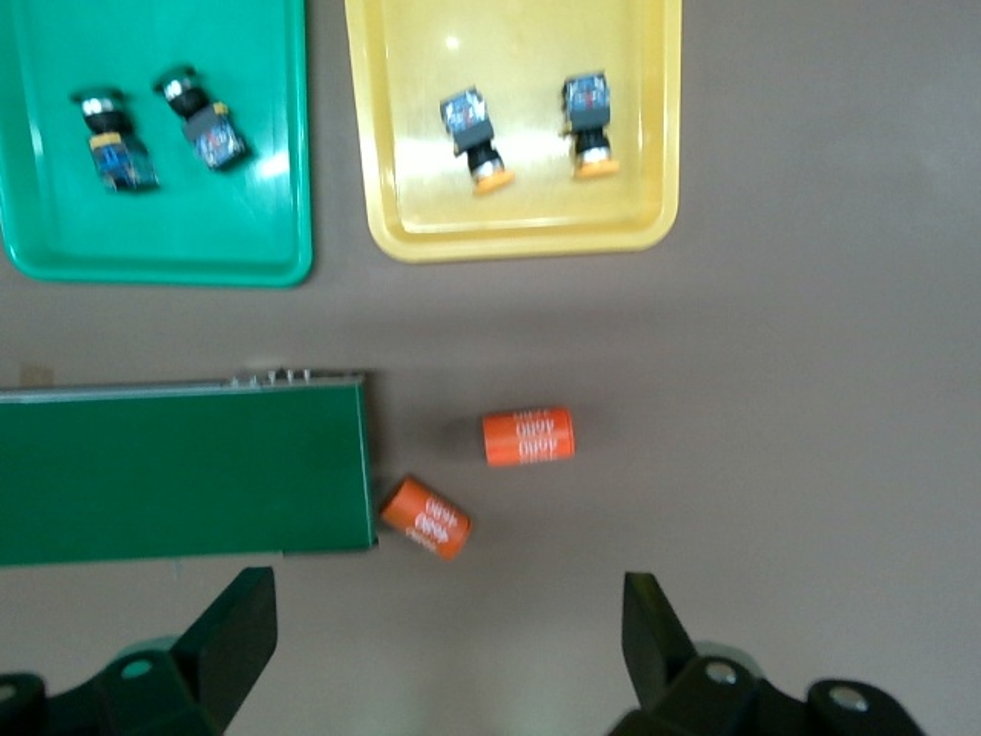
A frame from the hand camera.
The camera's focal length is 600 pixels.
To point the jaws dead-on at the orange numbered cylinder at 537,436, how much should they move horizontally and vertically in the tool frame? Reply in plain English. You'd move 2.1 in right and 1.7 in down.
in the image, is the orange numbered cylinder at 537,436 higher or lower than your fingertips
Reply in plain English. In the image, the orange numbered cylinder at 537,436 appears higher than the fingertips.
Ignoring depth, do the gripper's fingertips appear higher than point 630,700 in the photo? Yes.
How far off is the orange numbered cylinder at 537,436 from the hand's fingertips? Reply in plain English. It measures 15.0 in.
